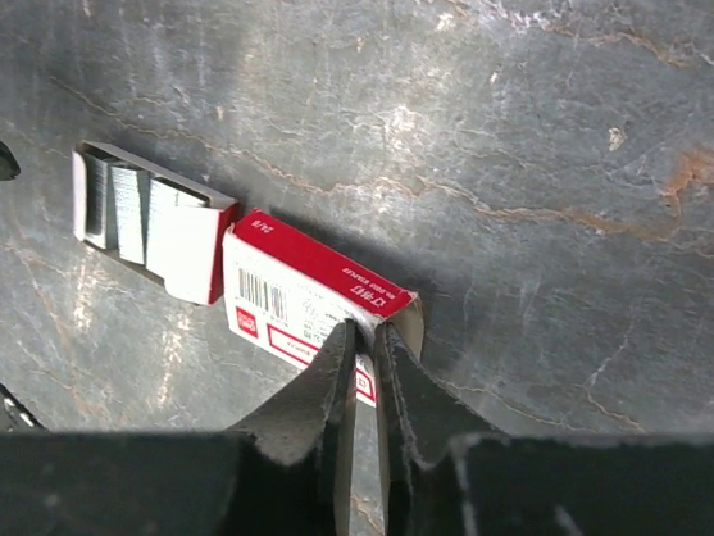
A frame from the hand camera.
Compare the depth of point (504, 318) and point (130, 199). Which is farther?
point (130, 199)
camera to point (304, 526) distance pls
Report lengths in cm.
approx. 6 cm
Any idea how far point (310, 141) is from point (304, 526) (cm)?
approx. 13 cm
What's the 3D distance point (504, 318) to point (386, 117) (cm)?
approx. 7 cm
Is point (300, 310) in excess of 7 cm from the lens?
yes
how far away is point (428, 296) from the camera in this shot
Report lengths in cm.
approx. 16 cm
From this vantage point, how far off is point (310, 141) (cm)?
approx. 17 cm
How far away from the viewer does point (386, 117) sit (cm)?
approx. 16 cm
